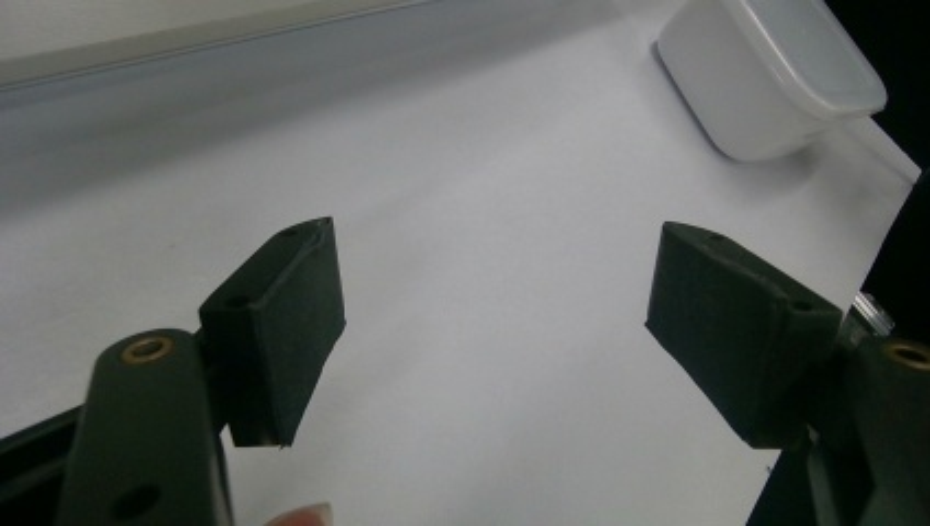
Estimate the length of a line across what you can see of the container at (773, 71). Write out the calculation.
Actual size ≈ 11.0 cm
Opposite edges: (688, 104), (841, 27)
Size in pixels = √((841 - 688)² + (104 - 27)²) = 171 px
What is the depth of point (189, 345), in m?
0.073
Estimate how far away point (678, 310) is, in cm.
9.9
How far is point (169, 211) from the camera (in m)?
0.162
